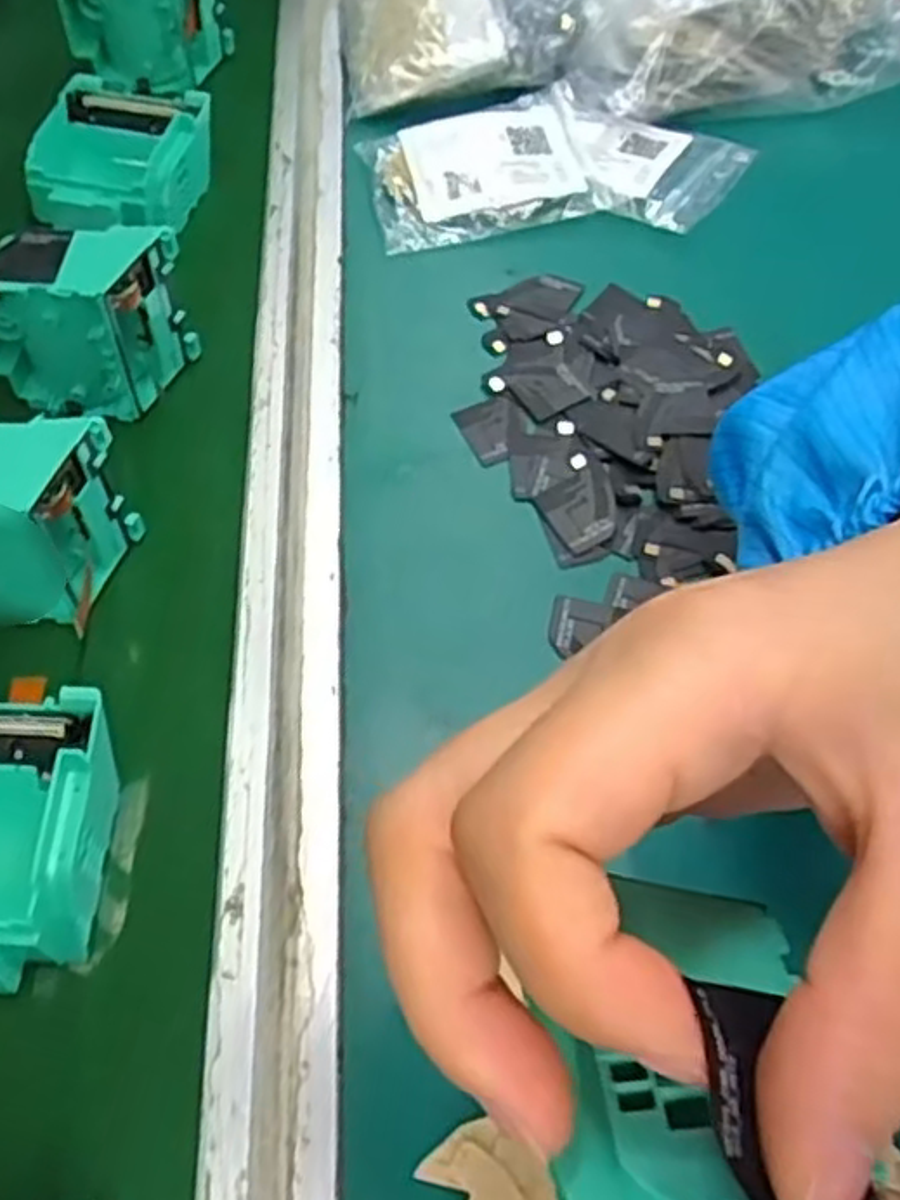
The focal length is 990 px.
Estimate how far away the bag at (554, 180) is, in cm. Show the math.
Edge pixels: (373, 180), (754, 153)
Physical size ≈ 18.4 cm
Size in the image = √((754 − 373)² + (180 − 153)²) = 382 px
Distance = focal length × physical size / size in the image = 990 × 18.4 / 382 = 47.7 cm
